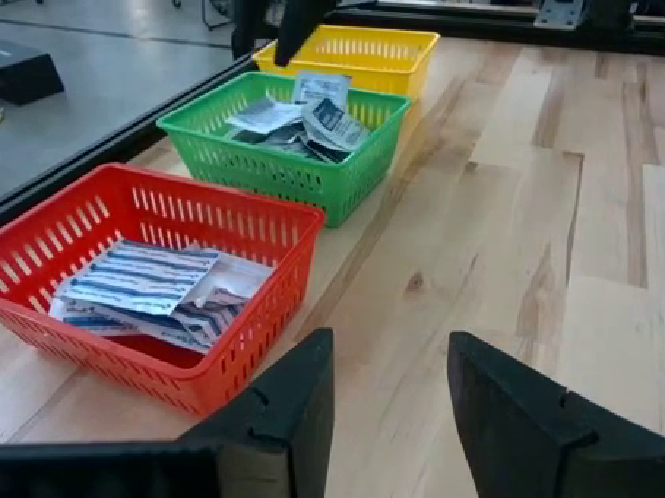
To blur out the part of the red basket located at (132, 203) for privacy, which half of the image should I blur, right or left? left
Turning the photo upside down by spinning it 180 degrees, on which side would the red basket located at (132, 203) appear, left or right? right
